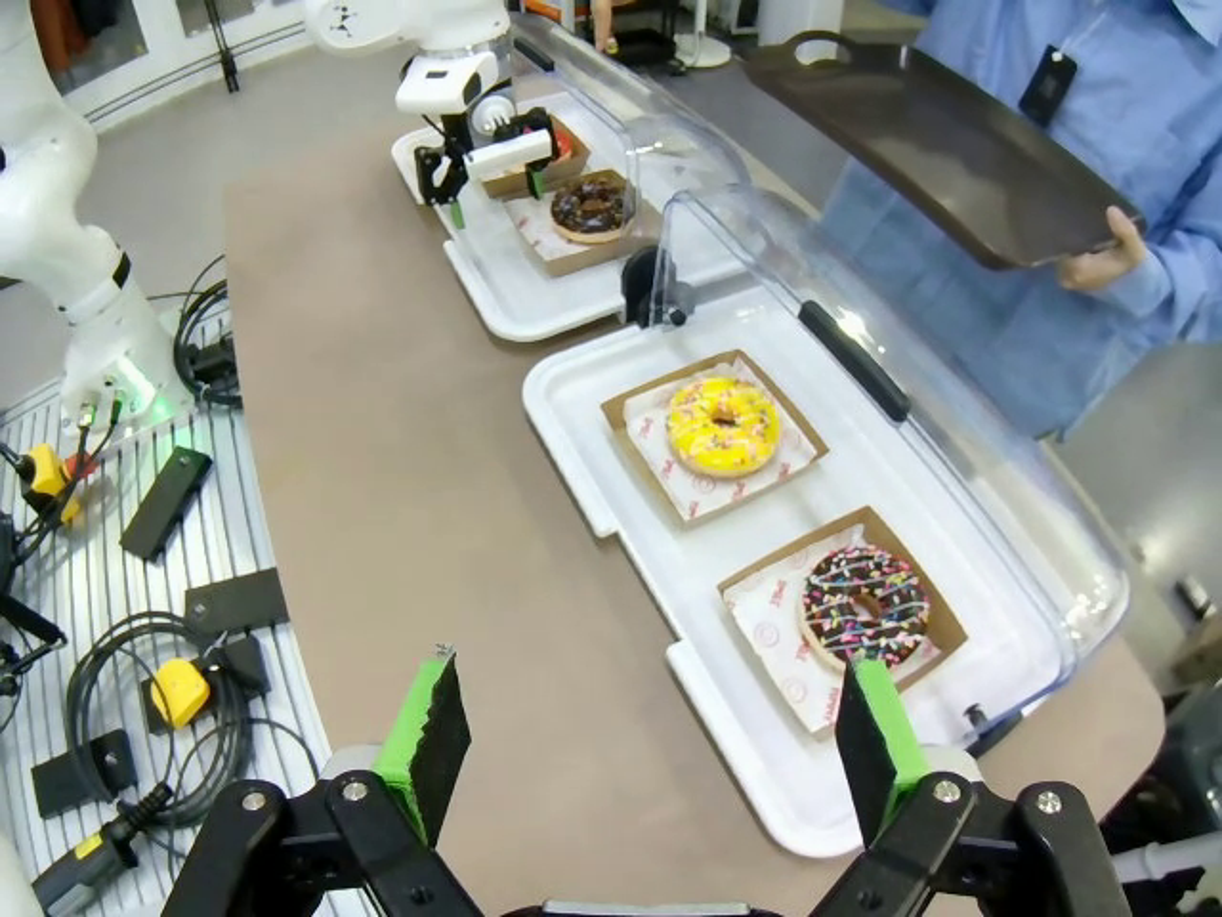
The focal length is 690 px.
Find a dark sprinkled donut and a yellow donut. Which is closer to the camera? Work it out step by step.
Dark sprinkled donut: pixel (587, 209), depth: about 71.6 cm
Yellow donut: pixel (722, 425), depth: about 55.1 cm
Comparison: 55.1 < 71.6
Closer to the camera: yellow donut
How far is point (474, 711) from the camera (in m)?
0.455
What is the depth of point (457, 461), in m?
0.570
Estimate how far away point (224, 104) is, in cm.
280.9
